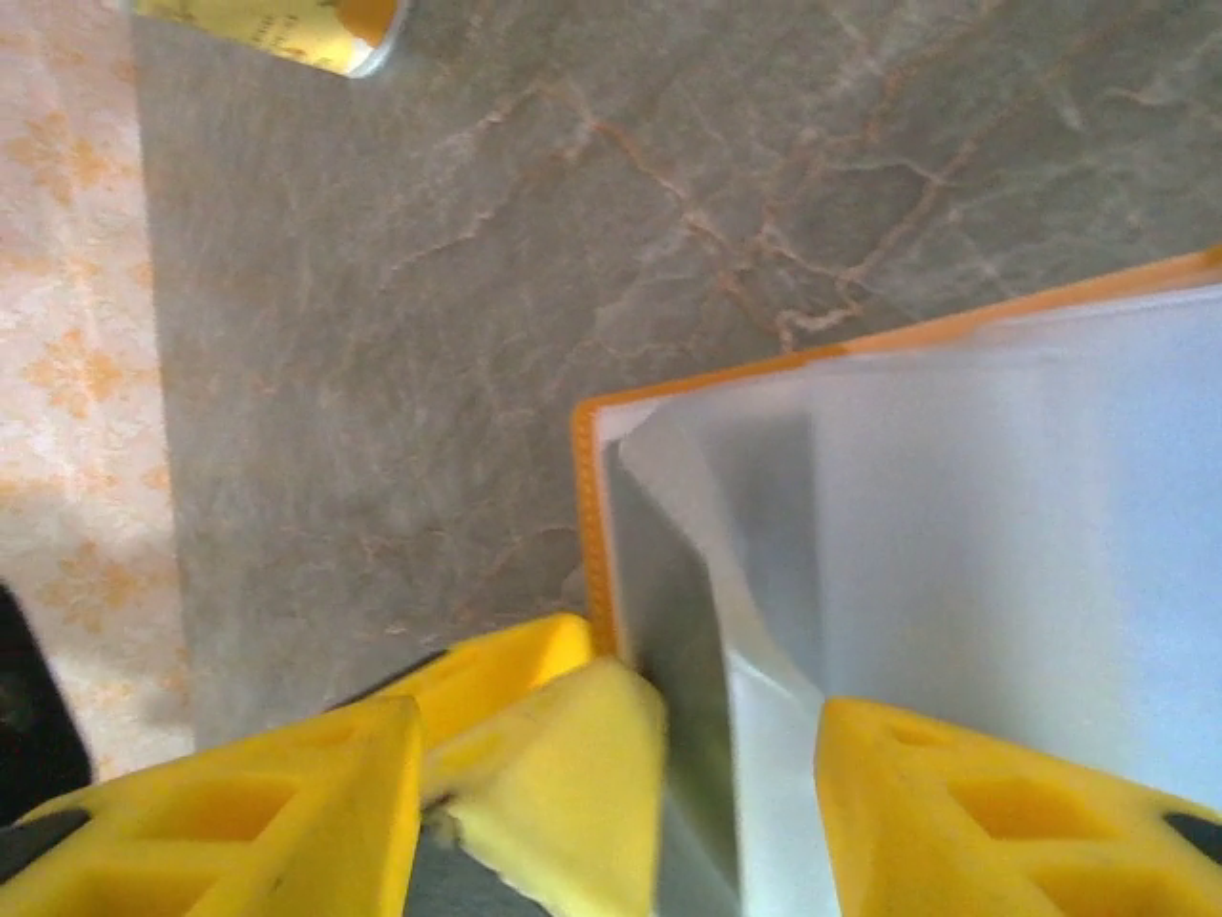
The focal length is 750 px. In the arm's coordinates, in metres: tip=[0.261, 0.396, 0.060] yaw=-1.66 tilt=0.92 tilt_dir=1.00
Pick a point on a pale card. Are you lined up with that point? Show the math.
Pale card: at (785, 631)
Spot straight below the gripper: (770, 675)
Gap right in the image ≈ 0.000 m
Gap up in the image ≈ 0.006 m
Image right, in the arm's axes = (cos(yaw), sin(yaw)) = (cos(-1.66), sin(-1.66)) = (-0.089, -0.996)
Image up, in the arm's axes = (-sin(yaw), cos(yaw)) = (0.996, -0.089)
Move = gap right × image right + gap up × image up = 0.000 × (-0.089, -0.996) + 0.006 × (0.996, -0.089) = (0.006, -0.001) m
Goal = tip + move = (0.261, 0.396) + (0.006, -0.001) = (0.267, 0.395) m
Distance to move = √(0.006² + (-0.001)²) = 0.006 m
Lined up (within 0.02 m)? 0.006 < 0.02, so yes
